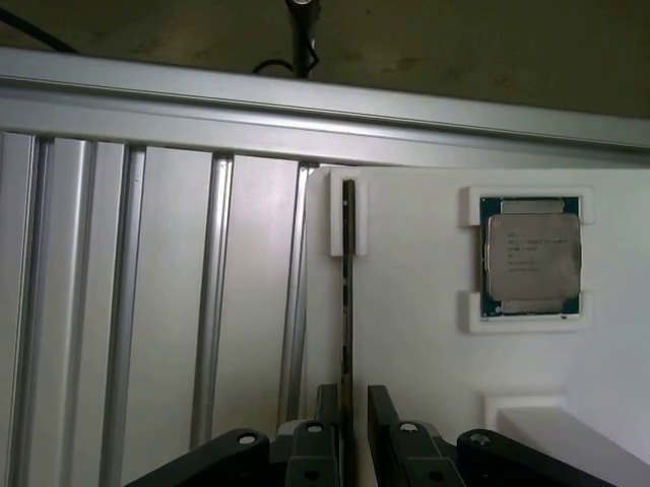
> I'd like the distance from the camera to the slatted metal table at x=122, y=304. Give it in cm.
18.5cm
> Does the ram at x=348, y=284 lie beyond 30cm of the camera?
no
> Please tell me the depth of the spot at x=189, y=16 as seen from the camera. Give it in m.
1.039m
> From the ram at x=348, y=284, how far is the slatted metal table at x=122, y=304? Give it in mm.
106mm
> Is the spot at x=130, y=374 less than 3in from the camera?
no
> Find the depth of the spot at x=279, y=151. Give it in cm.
18.5cm
